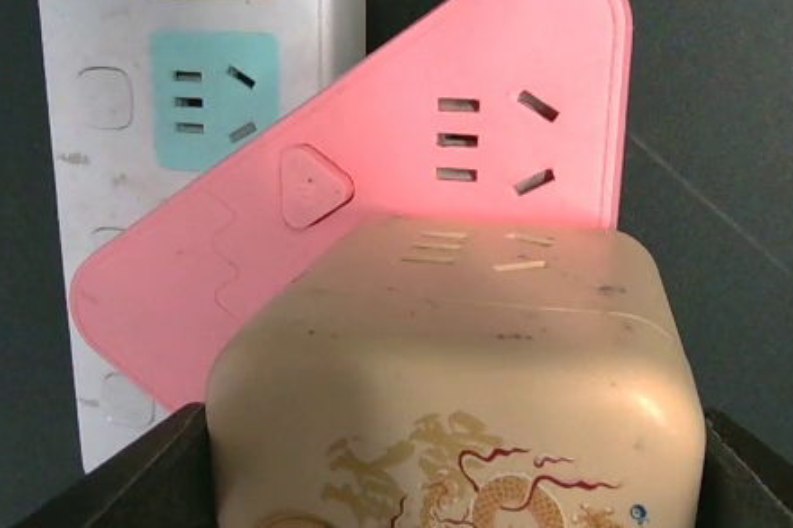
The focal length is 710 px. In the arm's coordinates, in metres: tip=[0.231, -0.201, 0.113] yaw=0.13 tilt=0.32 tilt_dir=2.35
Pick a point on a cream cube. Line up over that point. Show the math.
Cream cube: at (455, 395)
Where the gripper would land: (451, 445)
Gap right in the picture ≈ 0.004 m
Gap up in the picture ≈ 0.017 m
Picture right, in the arm's axes = (cos(yaw), sin(yaw)) = (cos(0.13), sin(0.13)) = (0.992, 0.130)
Picture up, in the arm's axes = (-sin(yaw), cos(yaw)) = (-0.130, 0.992)
Move = gap right · picture right + gap up · picture up = 0.004 · (0.992, 0.130) + 0.017 · (-0.130, 0.992) = (0.002, 0.017) m
New position = tip + move = (0.231, -0.201) + (0.002, 0.017) = (0.233, -0.184) m
Length of the move = √(0.002² + 0.017²) = 0.017 m
Lined up to begin with (within 0.02 m)? 0.017 < 0.02, so yes
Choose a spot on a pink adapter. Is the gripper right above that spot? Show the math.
Pink adapter: at (464, 107)
Where the gripper would land: (451, 445)
Gap right in the picture ≈ -0.006 m
Gap up in the picture ≈ 0.043 m
Picture right, in the arm's axes = (cos(yaw), sin(yaw)) = (cos(0.13), sin(0.13)) = (0.992, 0.130)
Picture up, in the arm's axes = (-sin(yaw), cos(yaw)) = (-0.130, 0.992)
Move = gap right · picture right + gap up · picture up = -0.006 · (0.992, 0.130) + 0.043 · (-0.130, 0.992) = (-0.012, 0.042) m
New position = tip + move = (0.231, -0.201) + (-0.012, 0.042) = (0.219, -0.159) m
Length of the move = √((-0.012)² + 0.042²) = 0.044 m
Lined up (within 0.02 m)? 0.044 ≥ 0.02, so no
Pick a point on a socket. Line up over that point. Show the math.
Socket: at (67, 17)
Where the gripper would land: (451, 445)
Gap right in the picture ≈ -0.110 m
Gap up in the picture ≈ 0.062 m
Picture right, in the arm's axes = (cos(yaw), sin(yaw)) = (cos(0.13), sin(0.13)) = (0.992, 0.130)
Picture up, in the arm's axes = (-sin(yaw), cos(yaw)) = (-0.130, 0.992)
Move = gap right · picture right + gap up · picture up = -0.110 · (0.992, 0.130) + 0.062 · (-0.130, 0.992) = (-0.117, 0.047) m
New position = tip + move = (0.231, -0.201) + (-0.117, 0.047) = (0.114, -0.154) m
Length of the move = √((-0.117)² + 0.047²) = 0.126 m
Lined up to begin with (within 0.02 m)? 0.126 ≥ 0.02, so no
